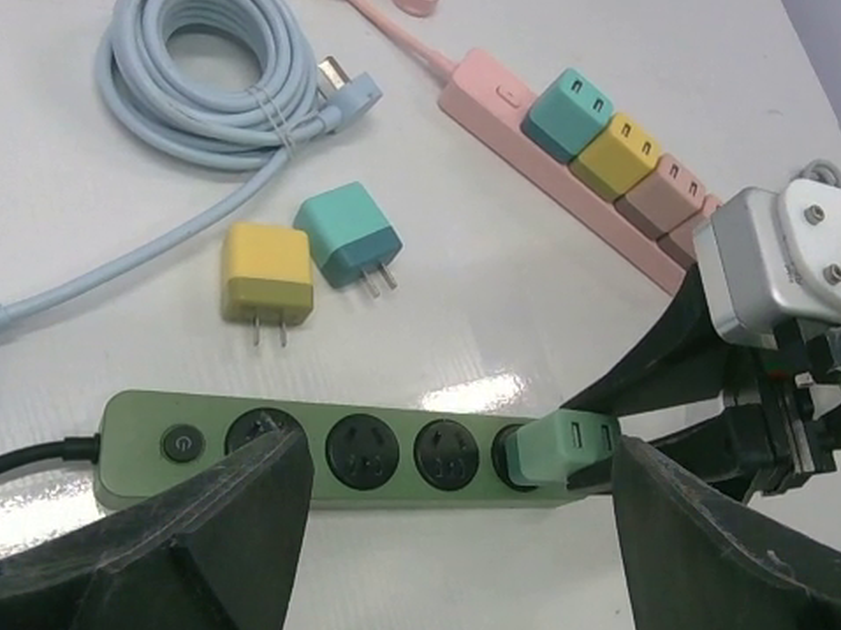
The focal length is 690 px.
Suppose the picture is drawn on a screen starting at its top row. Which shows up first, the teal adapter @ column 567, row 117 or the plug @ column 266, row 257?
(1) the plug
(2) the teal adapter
2
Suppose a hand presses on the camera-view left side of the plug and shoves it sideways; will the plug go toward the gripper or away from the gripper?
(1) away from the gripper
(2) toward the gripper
2
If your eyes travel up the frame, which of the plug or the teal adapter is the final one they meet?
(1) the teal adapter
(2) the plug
1
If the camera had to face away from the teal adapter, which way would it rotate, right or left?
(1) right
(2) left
2
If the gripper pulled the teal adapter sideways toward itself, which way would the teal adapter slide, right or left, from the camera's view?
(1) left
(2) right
1
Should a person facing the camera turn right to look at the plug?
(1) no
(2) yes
2
